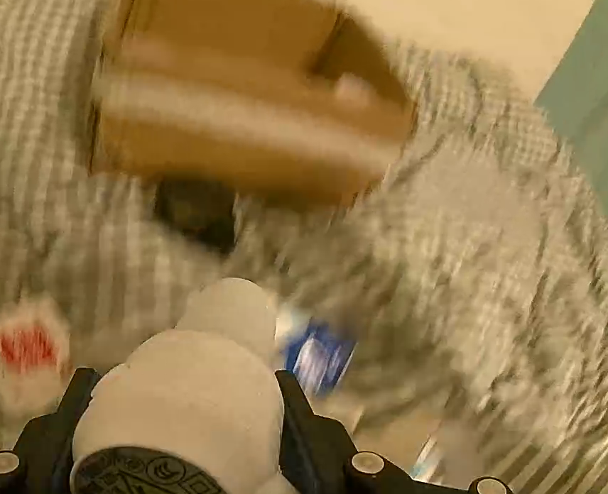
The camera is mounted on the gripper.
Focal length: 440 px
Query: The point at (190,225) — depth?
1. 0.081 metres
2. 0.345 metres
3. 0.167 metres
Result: 2. 0.345 metres
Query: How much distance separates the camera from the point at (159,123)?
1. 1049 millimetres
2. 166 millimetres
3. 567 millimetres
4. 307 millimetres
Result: 4. 307 millimetres
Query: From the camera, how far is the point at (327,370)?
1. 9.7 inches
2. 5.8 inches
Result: 1. 9.7 inches
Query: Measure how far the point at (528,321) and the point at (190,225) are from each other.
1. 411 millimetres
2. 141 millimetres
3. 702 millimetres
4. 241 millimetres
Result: 1. 411 millimetres
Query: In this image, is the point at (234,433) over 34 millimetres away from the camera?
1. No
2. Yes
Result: 2. Yes
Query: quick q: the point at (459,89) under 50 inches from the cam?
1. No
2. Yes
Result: 2. Yes
